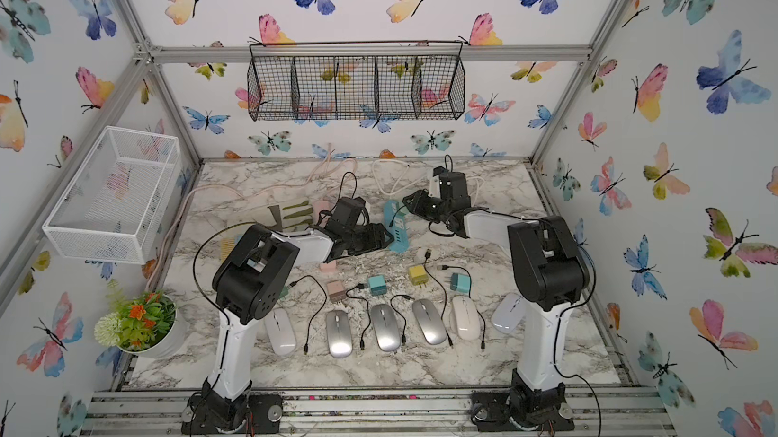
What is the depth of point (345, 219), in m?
0.810
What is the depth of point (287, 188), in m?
1.154
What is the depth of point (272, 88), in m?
1.013
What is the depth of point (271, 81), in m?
0.998
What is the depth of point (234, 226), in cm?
57.3
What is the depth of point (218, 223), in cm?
107.0
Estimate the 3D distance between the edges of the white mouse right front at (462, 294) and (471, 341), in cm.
10.9
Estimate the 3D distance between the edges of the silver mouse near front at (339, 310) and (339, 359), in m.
0.112
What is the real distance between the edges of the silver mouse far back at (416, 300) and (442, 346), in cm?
11.9
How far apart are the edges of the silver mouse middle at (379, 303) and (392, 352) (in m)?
0.114
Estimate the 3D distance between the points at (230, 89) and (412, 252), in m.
0.716
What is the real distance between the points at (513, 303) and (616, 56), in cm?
67.5
